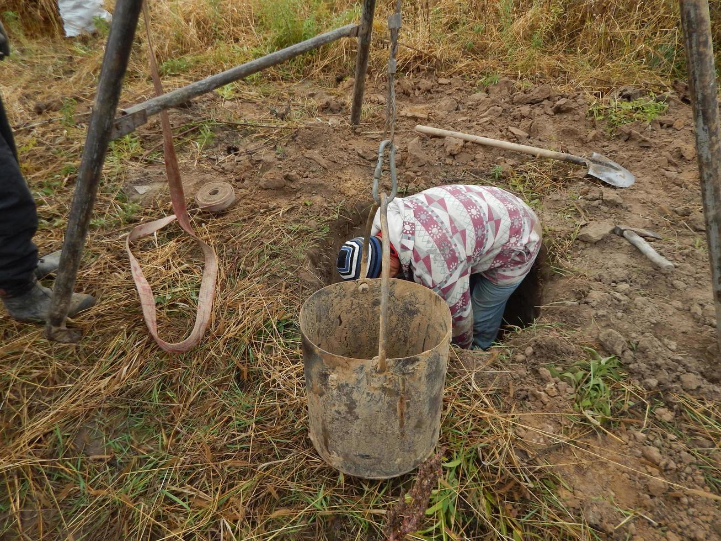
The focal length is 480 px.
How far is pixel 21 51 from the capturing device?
4.91 meters

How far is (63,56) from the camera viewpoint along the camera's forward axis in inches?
189

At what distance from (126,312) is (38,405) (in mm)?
500

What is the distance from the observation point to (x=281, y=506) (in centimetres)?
167

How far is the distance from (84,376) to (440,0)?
4.55m

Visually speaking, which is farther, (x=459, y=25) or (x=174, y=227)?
(x=459, y=25)

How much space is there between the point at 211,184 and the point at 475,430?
6.73 feet

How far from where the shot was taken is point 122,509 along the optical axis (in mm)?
1680

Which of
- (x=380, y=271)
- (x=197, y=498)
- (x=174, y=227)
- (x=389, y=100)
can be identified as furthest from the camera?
(x=174, y=227)

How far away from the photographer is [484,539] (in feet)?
5.11

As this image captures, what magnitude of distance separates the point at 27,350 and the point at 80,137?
1921 millimetres

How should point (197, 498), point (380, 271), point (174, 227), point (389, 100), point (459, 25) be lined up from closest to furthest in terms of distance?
point (389, 100) → point (197, 498) → point (380, 271) → point (174, 227) → point (459, 25)

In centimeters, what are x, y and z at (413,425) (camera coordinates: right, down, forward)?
(16, 48, 150)

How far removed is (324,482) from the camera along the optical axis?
172cm

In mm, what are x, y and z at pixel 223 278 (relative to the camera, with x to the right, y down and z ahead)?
(-688, 40, 2430)

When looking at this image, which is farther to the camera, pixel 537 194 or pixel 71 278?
pixel 537 194

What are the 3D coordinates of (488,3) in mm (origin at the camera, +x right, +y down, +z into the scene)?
(1214, -2531, 4586)

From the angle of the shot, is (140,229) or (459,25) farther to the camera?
(459,25)

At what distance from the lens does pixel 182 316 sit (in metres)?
2.26

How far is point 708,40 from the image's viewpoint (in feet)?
4.51

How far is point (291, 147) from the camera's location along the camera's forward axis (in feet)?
10.8

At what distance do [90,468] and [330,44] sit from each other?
391 cm

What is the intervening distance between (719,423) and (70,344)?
259cm
